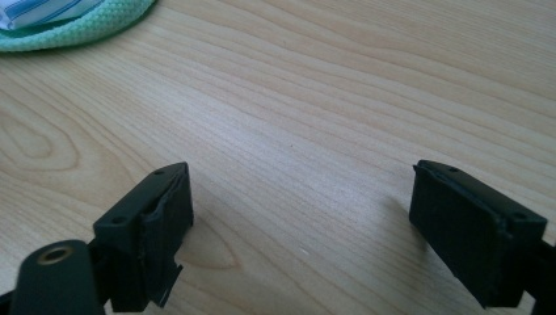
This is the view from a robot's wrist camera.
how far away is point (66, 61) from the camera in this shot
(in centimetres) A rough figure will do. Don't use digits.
Fourteen centimetres.

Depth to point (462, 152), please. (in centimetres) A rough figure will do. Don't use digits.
Twelve centimetres.

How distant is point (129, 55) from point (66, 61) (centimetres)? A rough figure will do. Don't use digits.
Three centimetres.

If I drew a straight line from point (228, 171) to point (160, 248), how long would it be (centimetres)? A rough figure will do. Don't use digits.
Five centimetres.

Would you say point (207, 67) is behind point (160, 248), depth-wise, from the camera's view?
Yes.

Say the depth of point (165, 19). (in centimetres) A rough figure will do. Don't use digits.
Sixteen centimetres.

